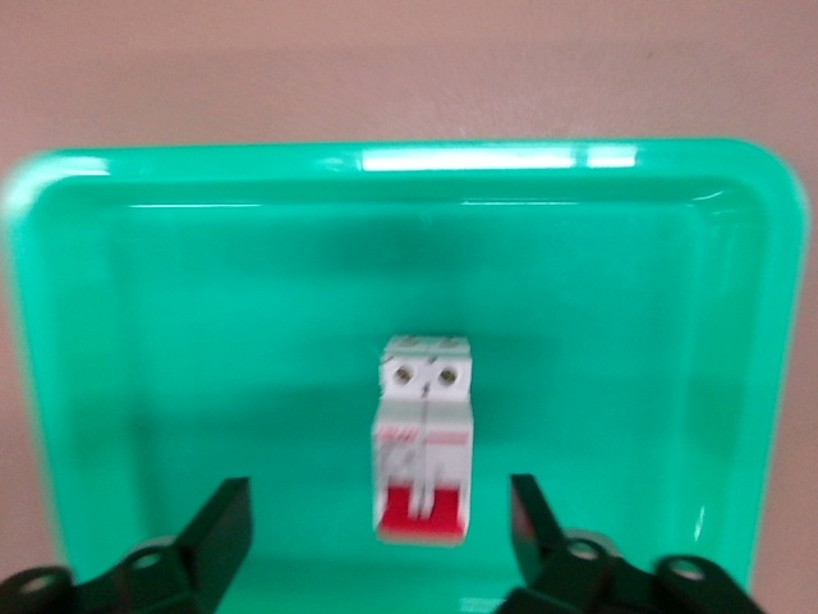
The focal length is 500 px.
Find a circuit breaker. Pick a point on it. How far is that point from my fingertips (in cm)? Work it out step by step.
Where the fingertips would meet: pixel (379, 489), depth ≈ 16.4 cm
Circuit breaker: pixel (424, 439), depth ≈ 17.9 cm
Forward = object depth - fingertip depth = 17.9 - 16.4 = 1.5 cm
Right of the fingertips ≈ 1.6 cm
Down from the fingertips ≈ -1.3 cm
Straight-line distance = sqrt(forward^2 + right^2 + down^2) = sqrt(1.5^2 + 1.6^2 + (-1.3)^2) = 2.5 cm
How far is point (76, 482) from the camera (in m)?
0.237
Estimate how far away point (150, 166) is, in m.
0.201
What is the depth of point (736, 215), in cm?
19.8
